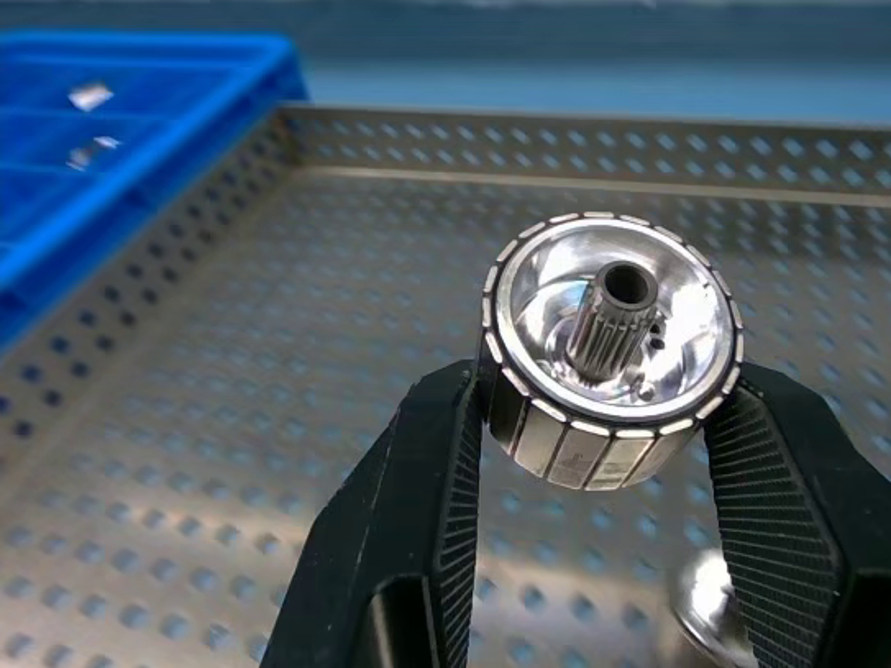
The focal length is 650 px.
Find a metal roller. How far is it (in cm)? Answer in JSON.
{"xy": [611, 352], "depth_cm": 8.6}
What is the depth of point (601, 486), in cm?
9.4
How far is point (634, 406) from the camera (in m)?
0.083
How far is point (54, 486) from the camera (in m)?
0.255
